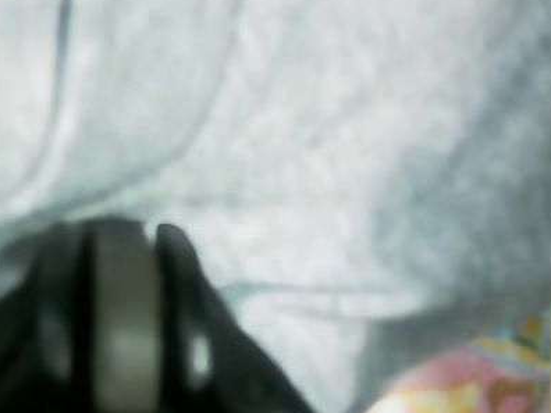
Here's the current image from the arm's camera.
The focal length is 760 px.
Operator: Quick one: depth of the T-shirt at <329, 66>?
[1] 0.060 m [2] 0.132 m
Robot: 2
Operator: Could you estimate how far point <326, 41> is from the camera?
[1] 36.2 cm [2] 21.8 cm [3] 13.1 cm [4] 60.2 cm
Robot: 3
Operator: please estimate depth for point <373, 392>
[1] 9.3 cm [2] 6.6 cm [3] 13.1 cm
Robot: 3
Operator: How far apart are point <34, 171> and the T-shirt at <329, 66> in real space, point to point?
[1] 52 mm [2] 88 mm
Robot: 1
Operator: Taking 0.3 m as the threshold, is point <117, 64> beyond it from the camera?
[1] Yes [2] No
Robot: 2
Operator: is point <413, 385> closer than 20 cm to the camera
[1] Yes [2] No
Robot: 1
